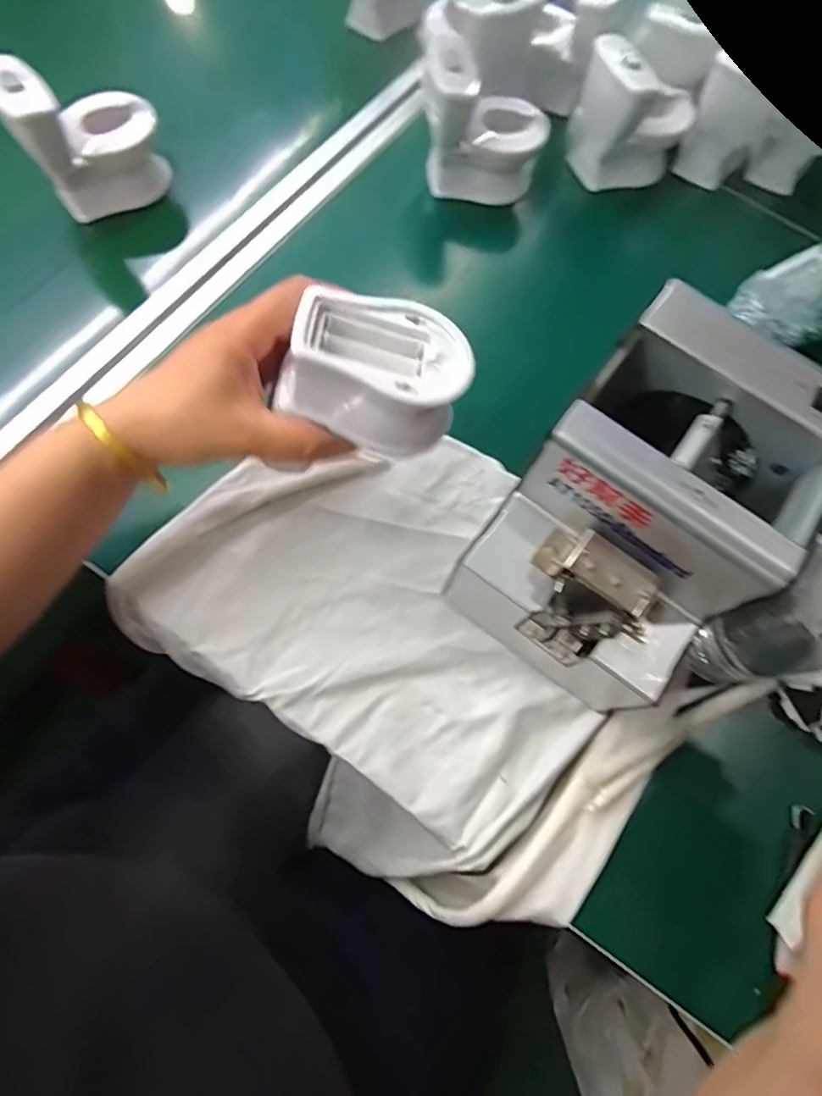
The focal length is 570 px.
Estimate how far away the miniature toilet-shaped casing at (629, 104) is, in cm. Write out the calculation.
Opposite edges: (622, 35), (622, 189)
Actual size ≈ 13.2 cm
Size in the image = 189 − 35 = 154 px
Depth = focal length × actual size ÷ size in the image = 570 × 13.2 ÷ 154 = 48.9 cm
